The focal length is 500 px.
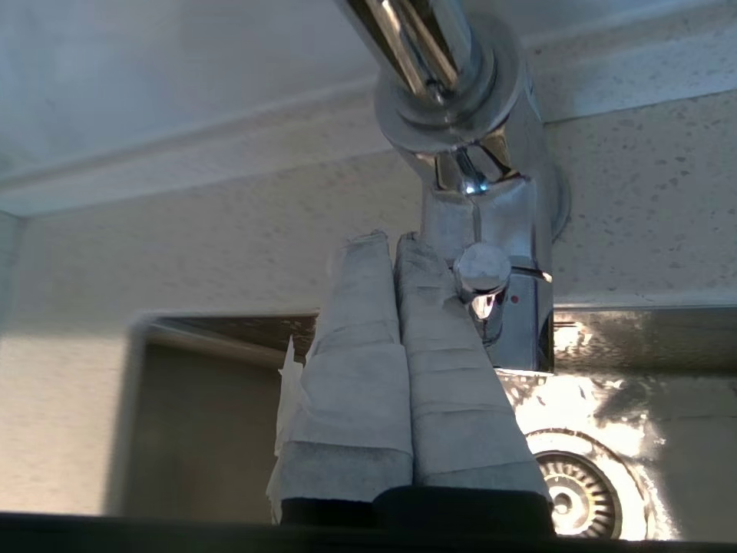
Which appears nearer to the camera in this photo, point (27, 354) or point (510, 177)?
point (510, 177)

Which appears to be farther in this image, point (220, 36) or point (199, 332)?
point (199, 332)

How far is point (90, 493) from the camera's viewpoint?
29.5 centimetres

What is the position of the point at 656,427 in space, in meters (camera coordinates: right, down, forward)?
(0.218, 0.114, 0.382)

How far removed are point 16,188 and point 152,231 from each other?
0.411 ft

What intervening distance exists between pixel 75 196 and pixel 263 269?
174 mm

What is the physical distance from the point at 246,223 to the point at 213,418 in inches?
7.59

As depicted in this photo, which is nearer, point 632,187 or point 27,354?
point 632,187

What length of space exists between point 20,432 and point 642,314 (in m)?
0.390

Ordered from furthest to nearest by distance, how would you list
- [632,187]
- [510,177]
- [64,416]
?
[64,416] → [632,187] → [510,177]

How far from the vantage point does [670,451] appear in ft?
1.236

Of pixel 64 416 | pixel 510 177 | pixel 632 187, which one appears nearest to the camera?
pixel 510 177

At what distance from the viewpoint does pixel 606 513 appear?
0.380 metres

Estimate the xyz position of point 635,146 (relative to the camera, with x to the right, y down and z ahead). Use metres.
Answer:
(0.106, -0.052, 0.202)

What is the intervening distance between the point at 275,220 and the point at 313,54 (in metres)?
0.090

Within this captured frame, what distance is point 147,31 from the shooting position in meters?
0.200

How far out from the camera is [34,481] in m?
0.314

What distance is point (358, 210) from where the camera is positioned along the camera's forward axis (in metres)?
0.243

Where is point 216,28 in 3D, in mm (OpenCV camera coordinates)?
(-62, -100, 195)

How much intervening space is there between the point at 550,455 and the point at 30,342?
1.339 ft

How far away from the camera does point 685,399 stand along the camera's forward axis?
0.377 meters

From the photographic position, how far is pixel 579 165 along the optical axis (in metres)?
0.208

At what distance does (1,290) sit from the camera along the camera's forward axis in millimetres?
368
